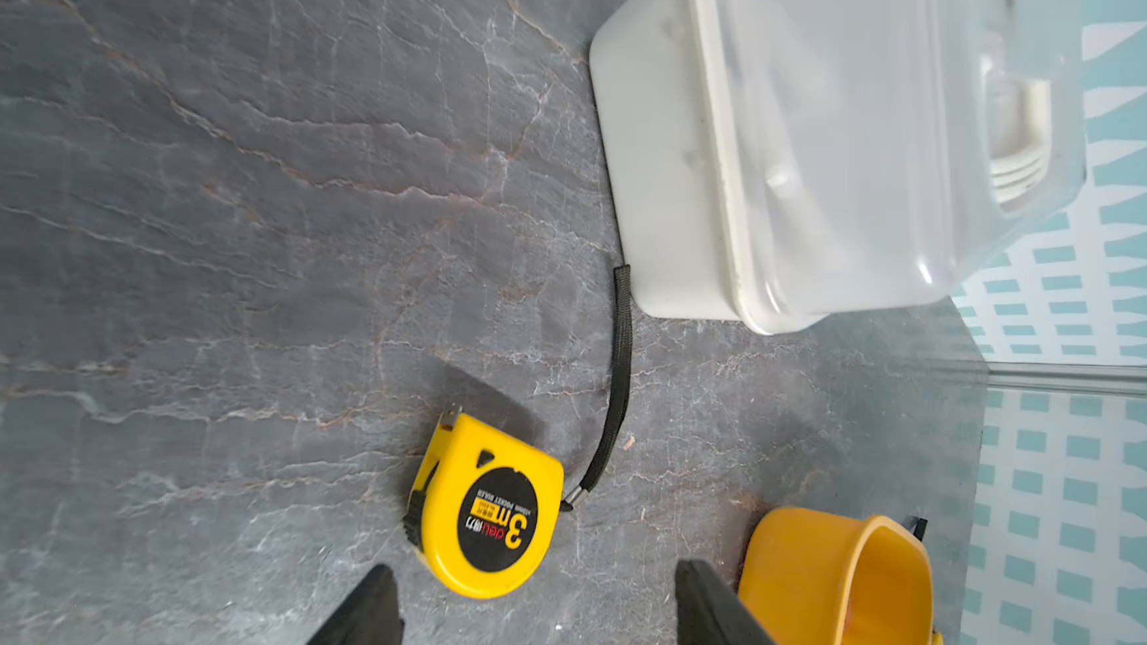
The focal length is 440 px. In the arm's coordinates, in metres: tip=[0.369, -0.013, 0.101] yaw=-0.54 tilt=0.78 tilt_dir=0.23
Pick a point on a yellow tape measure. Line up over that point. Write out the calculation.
Yellow tape measure: at (484, 503)
Where the gripper would land: (418, 507)
Error right in the image ≈ 0.022 m
Error up in the image ≈ -0.001 m
Image right, in the arm's axes = (cos(yaw), sin(yaw)) = (cos(-0.54), sin(-0.54)) = (0.858, -0.514)
Image up, in the arm's axes = (-sin(yaw), cos(yaw)) = (0.514, 0.858)
Move = error right · image right + error up · image up = 0.022 · (0.858, -0.514) + (-0.001) · (0.514, 0.858) = (0.018, -0.012) m
Goal = tip + move = (0.369, -0.013) + (0.018, -0.012) = (0.387, -0.025) m
Distance to move = √(0.018² + (-0.012)²) = 0.022 m
Already lined up (within 0.02 m)? 0.022 ≥ 0.02, so no
